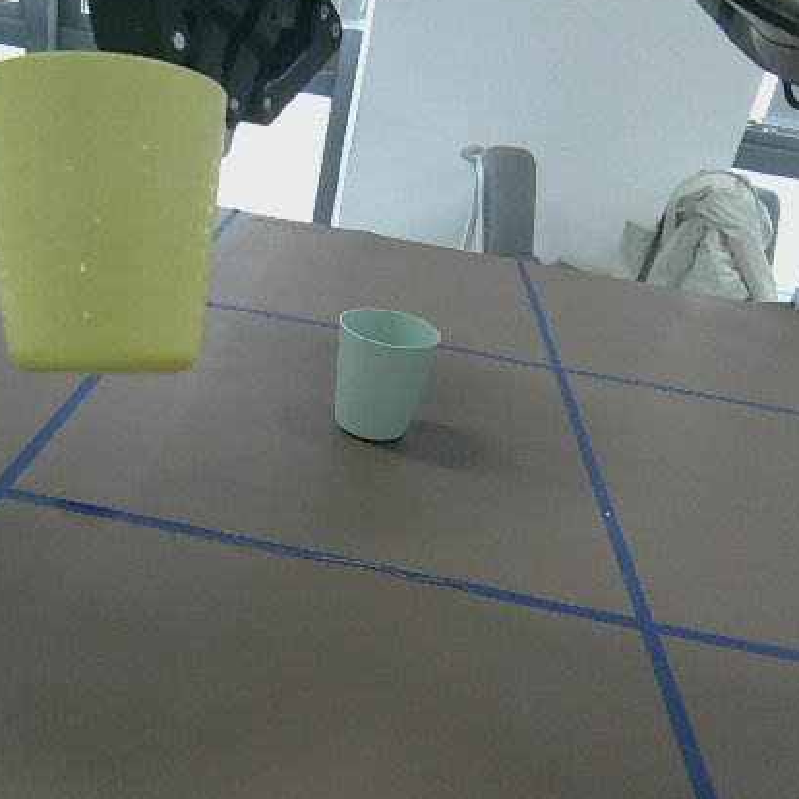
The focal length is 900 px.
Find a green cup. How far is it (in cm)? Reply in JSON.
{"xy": [387, 349], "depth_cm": 64.2}
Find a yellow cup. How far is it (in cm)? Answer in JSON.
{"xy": [95, 144], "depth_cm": 25.6}
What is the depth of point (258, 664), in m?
0.451
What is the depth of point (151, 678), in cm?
43.2
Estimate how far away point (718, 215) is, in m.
1.840
